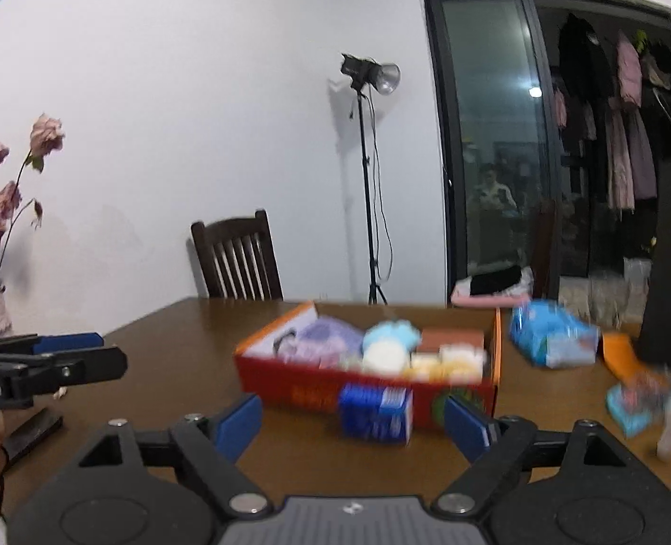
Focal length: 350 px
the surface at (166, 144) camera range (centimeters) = 95.6
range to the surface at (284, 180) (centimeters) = 154.5
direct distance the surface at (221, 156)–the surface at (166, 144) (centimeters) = 25.2
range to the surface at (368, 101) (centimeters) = 179.5
